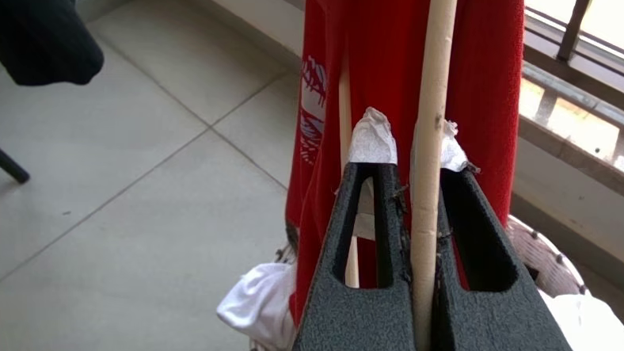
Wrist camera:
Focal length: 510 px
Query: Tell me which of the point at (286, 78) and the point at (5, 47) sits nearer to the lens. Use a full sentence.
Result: Of the point at (286, 78) and the point at (5, 47), the one in front from the camera's view is the point at (5, 47).
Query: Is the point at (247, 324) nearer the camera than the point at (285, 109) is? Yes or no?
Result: Yes
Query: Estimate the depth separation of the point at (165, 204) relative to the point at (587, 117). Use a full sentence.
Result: Relative to the camera, the point at (165, 204) is deeper than the point at (587, 117) by 38.8 cm.
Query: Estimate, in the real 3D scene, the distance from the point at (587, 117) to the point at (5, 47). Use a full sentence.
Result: The Euclidean distance from the point at (587, 117) to the point at (5, 47) measures 79.4 cm.
